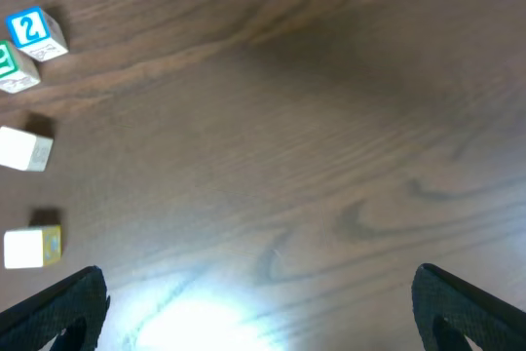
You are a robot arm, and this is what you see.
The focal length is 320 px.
What up/down adjustment of the end effector, in its own frame, centers it on the block at (9, 72) (m)? Return JSON. Count up as positive.

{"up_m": 0.039}

By how much, and which way, is the block at (9, 72) off to the side of the gripper (m)? Return JSON. Count right as positive.

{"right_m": -0.209}

If the hand keeps moving straight where it points, how far until the fingertips are level with the block at (9, 72) (m)? Return JSON.

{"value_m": 0.203}

